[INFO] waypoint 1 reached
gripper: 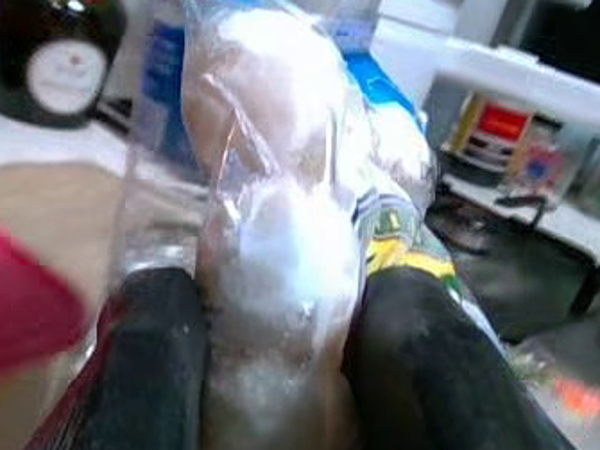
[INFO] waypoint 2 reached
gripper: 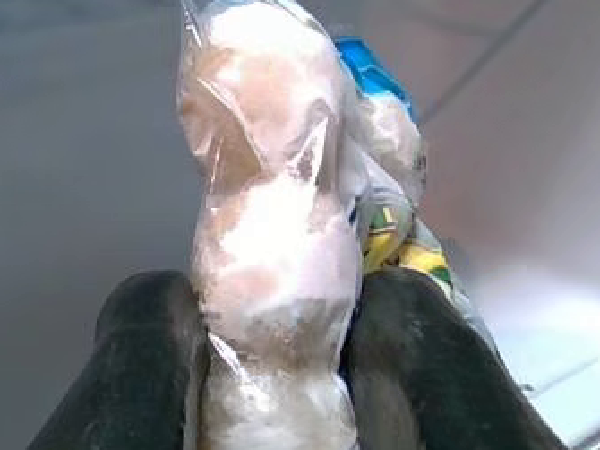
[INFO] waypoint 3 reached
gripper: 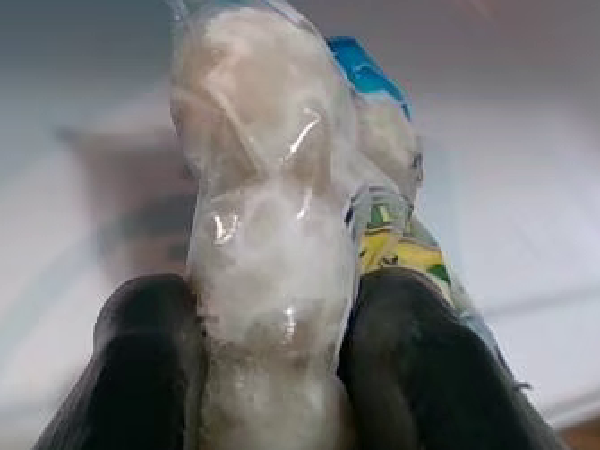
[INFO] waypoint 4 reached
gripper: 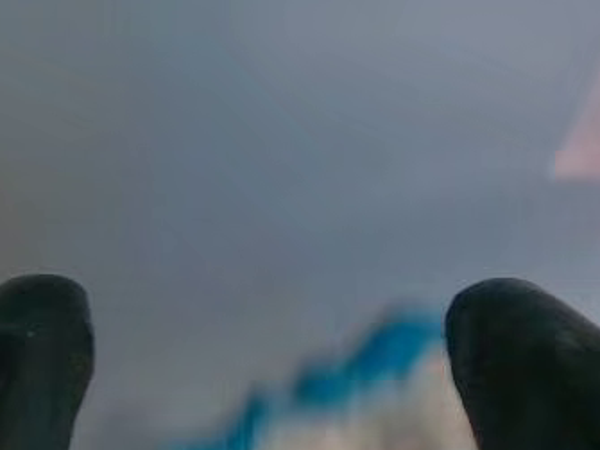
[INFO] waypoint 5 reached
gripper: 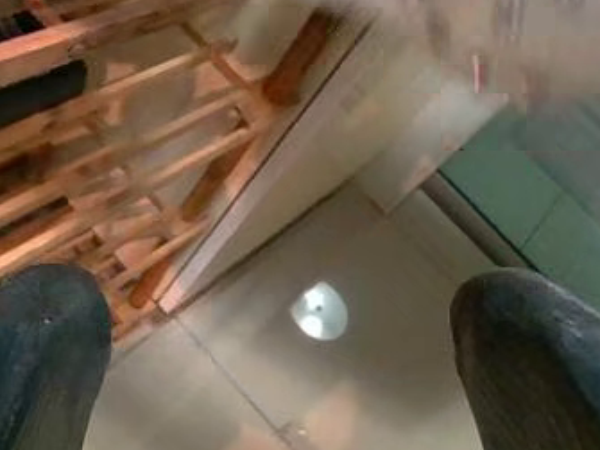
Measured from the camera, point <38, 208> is 45.4 centimeters away.
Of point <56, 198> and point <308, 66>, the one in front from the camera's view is point <56, 198>.
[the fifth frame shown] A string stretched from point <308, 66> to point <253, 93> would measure 4.8 centimeters.
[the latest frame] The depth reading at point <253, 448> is 88.2 centimeters.
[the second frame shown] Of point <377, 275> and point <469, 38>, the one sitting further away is point <469, 38>.
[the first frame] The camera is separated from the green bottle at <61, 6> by 47.8 centimeters.
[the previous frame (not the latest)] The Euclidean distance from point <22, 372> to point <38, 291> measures 1.7 centimeters.
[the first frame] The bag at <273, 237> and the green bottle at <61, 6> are 44.9 centimeters apart.
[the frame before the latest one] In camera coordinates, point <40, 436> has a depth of 7.3 centimeters.
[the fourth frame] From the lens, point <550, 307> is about 8.5 centimeters away.
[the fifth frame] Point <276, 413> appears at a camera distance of 91.7 centimeters.
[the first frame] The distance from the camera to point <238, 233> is 8.6 centimeters.
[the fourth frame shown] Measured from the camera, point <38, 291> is 8.5 centimeters away.
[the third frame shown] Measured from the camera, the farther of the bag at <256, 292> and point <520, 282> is point <520, 282>.
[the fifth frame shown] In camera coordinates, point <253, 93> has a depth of 56.6 centimeters.
